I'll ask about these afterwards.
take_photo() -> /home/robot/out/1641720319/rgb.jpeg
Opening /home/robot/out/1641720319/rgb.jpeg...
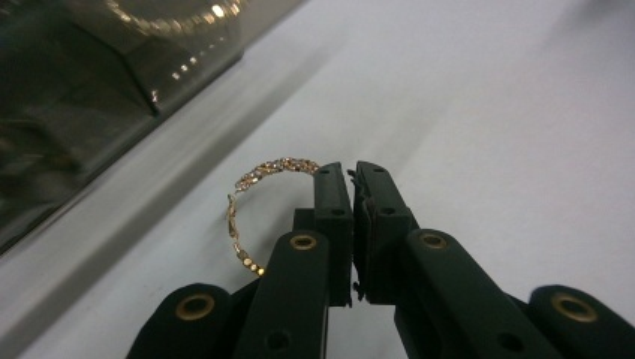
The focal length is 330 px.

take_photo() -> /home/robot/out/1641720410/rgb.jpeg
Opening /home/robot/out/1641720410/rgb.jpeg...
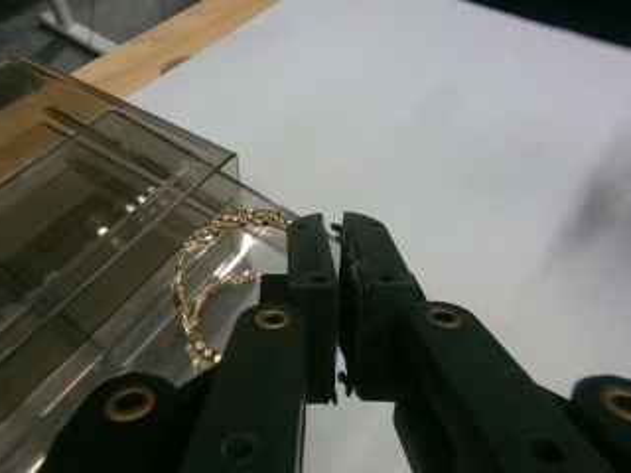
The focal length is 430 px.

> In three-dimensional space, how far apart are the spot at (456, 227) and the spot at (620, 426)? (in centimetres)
~23.3 cm
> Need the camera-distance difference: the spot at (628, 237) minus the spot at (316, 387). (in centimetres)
~20.5 cm
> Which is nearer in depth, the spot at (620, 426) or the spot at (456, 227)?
the spot at (620, 426)
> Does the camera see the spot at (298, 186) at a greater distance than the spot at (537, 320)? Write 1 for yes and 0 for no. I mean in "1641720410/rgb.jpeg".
1
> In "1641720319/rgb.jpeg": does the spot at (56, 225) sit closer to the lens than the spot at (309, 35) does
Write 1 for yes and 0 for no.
1
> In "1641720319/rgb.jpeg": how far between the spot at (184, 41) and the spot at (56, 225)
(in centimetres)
~11.9 cm
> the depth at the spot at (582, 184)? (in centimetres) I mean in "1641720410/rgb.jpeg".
~30.9 cm
